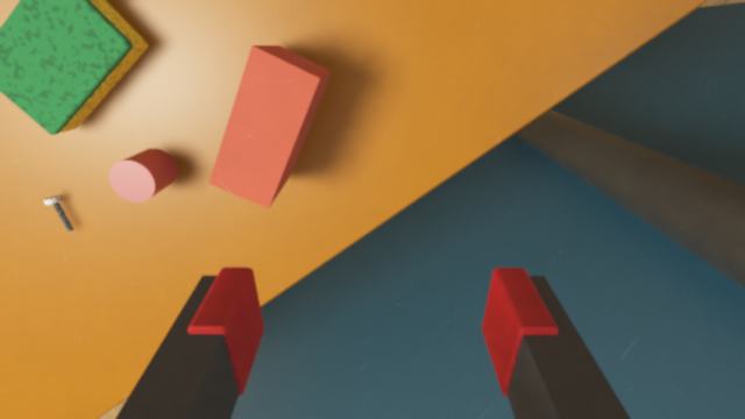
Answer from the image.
Horizontal alignment with the block seen at column 268, row 123 requires moving which way, left or right? left
gripper has to go right for the sponge seen at column 64, row 58? no
Which of the bolt seen at column 59, row 210 and the cylinder seen at column 143, row 175 is closer to the fingertips of the robot arm? cylinder
What's the left-right separation from the fingertips to the point at column 334, row 231 (millimetres)? Roughly is fine. 33 left
What's the spacing between the jaw tips and the point at column 345, row 227 (millimetres)? Roughly is fine. 227
What distance is the point at column 357, row 204 from the robot's fingertips (millimetres)? Roughly is fine. 219
how far ahead of the gripper tips is the block seen at column 268, row 123 along its axis
I need it in millimetres. Roughly is fine. 150
